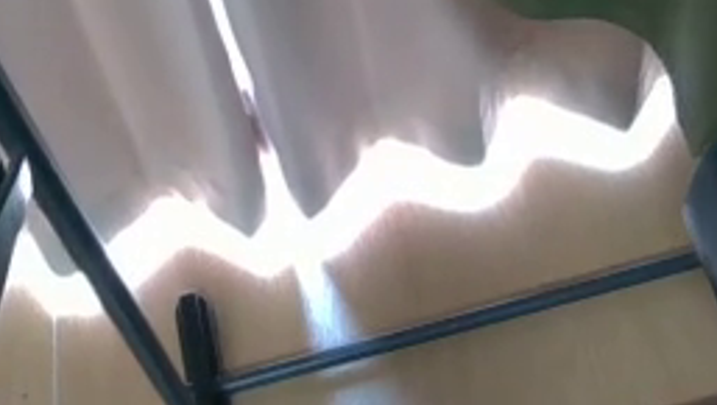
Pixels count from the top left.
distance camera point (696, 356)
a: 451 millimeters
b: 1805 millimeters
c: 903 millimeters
c
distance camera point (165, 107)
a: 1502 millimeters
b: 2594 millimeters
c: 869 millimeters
c
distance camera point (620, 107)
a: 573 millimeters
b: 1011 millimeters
b
